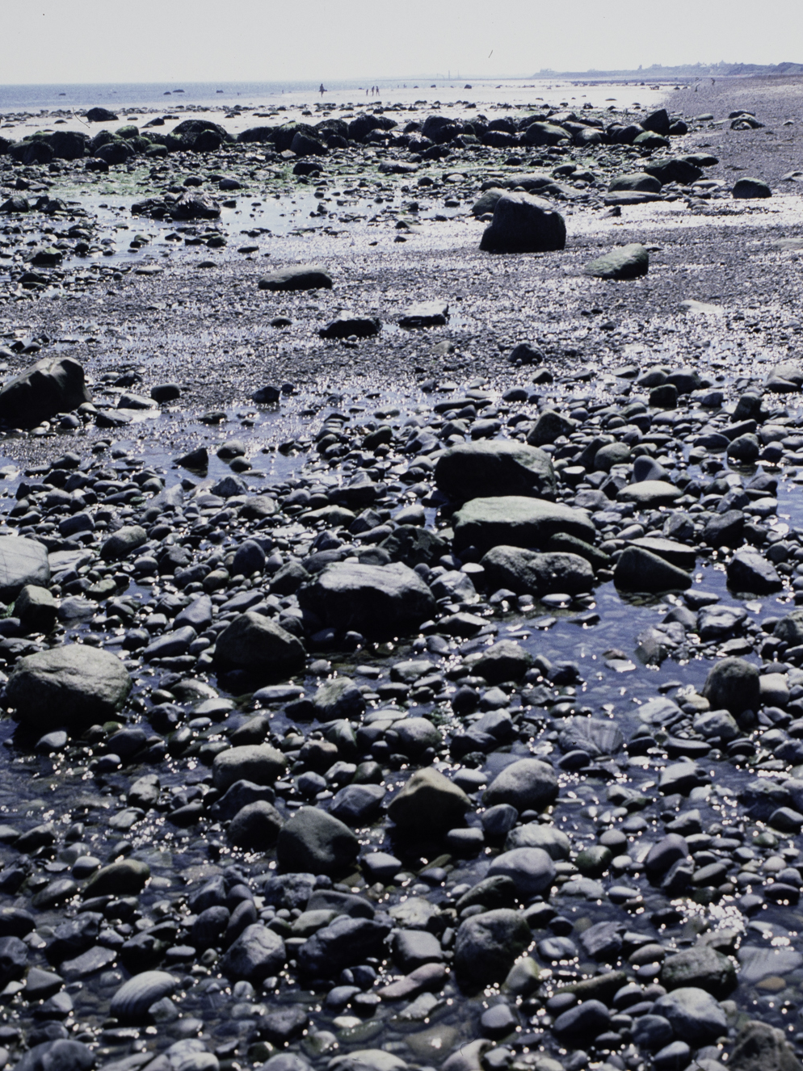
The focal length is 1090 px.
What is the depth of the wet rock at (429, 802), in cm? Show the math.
Edges: (451, 780), (408, 834)
Real span ≈ 29.5 cm
Apparent span = sqrt((451 - 408)^2 + (834 - 780)^2) = 69 px
Distance = focal length * real span / apparent span = 1090 * 29.5 / 69 = 466.0 cm
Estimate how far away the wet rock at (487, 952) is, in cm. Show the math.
Edges: (454, 944), (530, 944)
Real span ≈ 26.9 cm
Apparent span = 530 - 454 = 76 px
Distance = focal length * real span / apparent span = 1090 * 26.9 / 76 = 385.8 cm
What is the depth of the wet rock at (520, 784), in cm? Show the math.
Edges: (482, 795), (558, 784)
Real span ≈ 33.9 cm
Apparent span = sqrt((558 - 482)^2 + (795 - 784)^2) = 77 px
Distance = focal length * real span / apparent span = 1090 * 33.9 / 77 = 479.9 cm
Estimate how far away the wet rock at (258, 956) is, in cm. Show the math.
Edges: (223, 957), (287, 957)
Real span ≈ 22.8 cm
Apparent span = 287 - 223 = 64 px
Distance = focal length * real span / apparent span = 1090 * 22.8 / 64 = 388.3 cm
